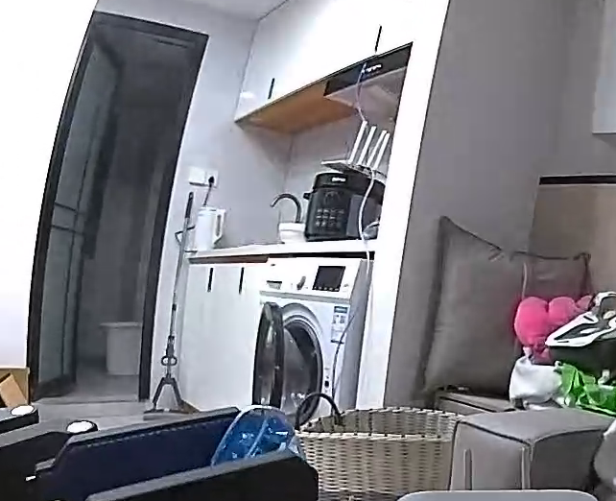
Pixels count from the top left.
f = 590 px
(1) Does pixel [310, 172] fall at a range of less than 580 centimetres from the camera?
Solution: yes
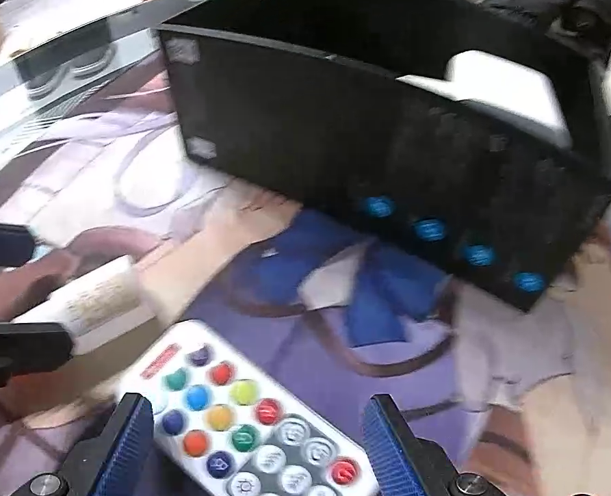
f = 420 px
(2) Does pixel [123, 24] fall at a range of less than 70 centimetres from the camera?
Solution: yes
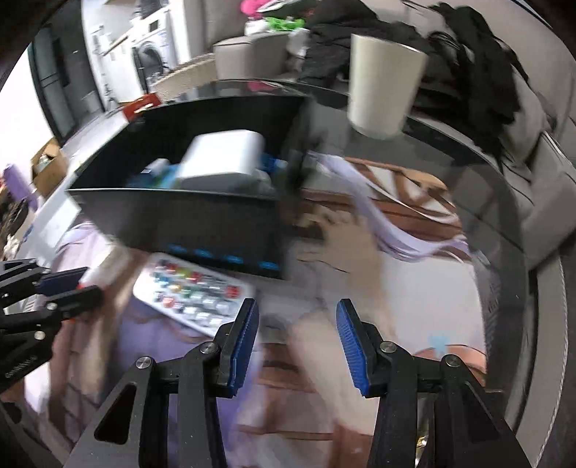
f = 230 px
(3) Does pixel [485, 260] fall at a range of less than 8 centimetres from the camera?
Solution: no
